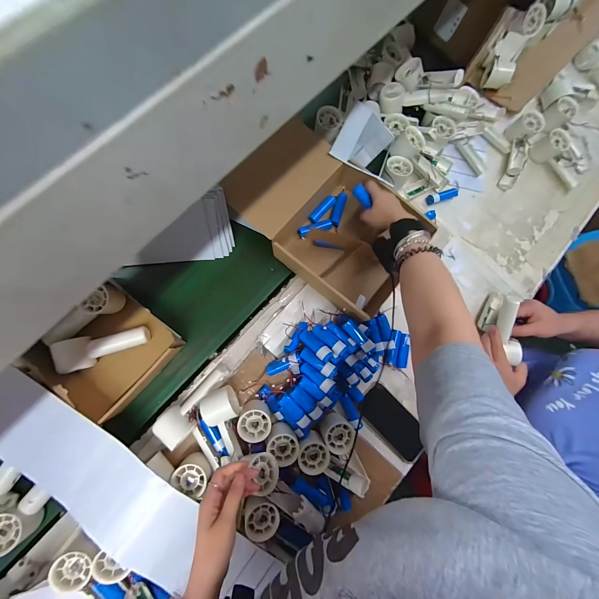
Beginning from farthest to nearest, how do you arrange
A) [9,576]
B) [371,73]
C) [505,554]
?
[371,73] → [9,576] → [505,554]

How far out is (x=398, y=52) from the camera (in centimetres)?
60.4

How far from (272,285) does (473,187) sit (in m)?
0.544

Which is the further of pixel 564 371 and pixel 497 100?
pixel 497 100

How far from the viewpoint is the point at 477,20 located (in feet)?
2.027

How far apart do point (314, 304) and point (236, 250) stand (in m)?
0.203

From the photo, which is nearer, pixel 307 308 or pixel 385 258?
pixel 385 258

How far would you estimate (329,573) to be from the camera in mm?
191

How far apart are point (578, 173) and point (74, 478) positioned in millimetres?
1250

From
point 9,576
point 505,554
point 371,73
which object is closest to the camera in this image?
point 505,554

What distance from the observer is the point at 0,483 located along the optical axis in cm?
40.8

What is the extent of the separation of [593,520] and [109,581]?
60.6 cm

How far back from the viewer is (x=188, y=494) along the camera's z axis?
1.373 feet

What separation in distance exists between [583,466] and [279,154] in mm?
809

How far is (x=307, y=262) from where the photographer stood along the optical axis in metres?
0.576

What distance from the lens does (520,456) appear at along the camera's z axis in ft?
0.536

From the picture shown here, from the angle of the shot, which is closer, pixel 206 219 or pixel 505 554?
pixel 505 554

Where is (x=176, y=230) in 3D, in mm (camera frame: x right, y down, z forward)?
(-232, -129, 477)

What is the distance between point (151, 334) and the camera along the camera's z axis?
0.499 m

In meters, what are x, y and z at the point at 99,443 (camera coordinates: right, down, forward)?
(-0.323, 0.233, 0.410)

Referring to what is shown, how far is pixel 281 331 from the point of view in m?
0.521

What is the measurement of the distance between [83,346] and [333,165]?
57.7cm

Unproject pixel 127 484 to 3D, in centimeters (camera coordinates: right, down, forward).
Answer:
(-27.2, 29.3, 40.1)
